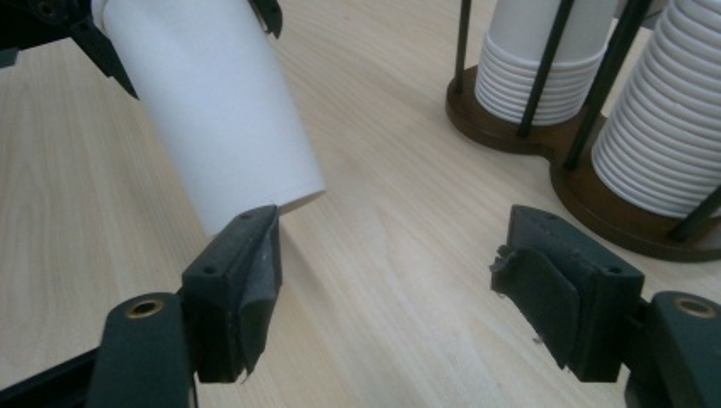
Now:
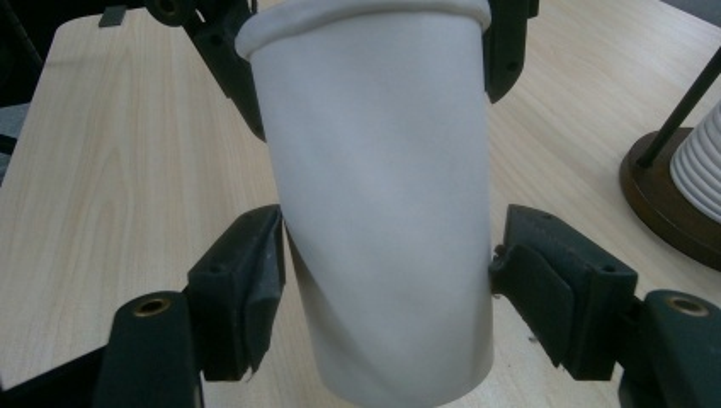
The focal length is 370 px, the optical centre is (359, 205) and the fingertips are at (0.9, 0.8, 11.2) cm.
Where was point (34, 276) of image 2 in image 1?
out of view
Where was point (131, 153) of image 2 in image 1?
[43, 165]
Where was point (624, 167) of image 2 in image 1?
[444, 96]
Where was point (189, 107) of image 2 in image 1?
[92, 119]
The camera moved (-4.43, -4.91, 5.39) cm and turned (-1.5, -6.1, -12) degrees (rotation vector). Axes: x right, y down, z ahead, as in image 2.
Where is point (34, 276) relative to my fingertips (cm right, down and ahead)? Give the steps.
Match in image 1: out of view, so can't triangulate
Depth ≈ 18.4 cm
Right of the camera ≈ -16.3 cm
Down from the camera ≈ 3.6 cm
Offset = (right, down, depth) − fingertips = (-16.3, 3.6, 18.4) − (0.9, 0.8, 11.2) = (-17.2, 2.8, 7.2) cm
Would closing now pinch that exact spot? no
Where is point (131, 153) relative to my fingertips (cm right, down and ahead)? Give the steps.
Match in image 1: (43, 165)
Lens distortion: small
Corrected for the turn = (43, 165) rotated by (1.5, 6.1, 12) degrees = (119, 102)
Disparity in y = 102 − 153 = -51 px
Pixels from centre = 102 − 205 = -103 px
Depth = (focal length × move down − pixels from centre × move ahead) ÷ disparity = (370 × (-4.91) − (-103) × 5.39) ÷ (-51) = (-1816.7 − (-555.17)) ÷ (-51) = -1261.53 ÷ (-51) = 24.7 cm
Right of the camera = (x − centre x) × depth ÷ focal length = (131 − 359) × 24.7 ÷ 370 = -15.2 cm
Down from the camera = (y − centre y) × depth ÷ focal length = (153 − 205) × 24.7 ÷ 370 = -3.5 cm
Offset = (right, down, depth) − fingertips = (-15.2, -3.5, 24.7) − (0.9, 0.8, 11.2) = (-16.1, -4.3, 13.5) cm
Would closing now pinch that exact spot? no
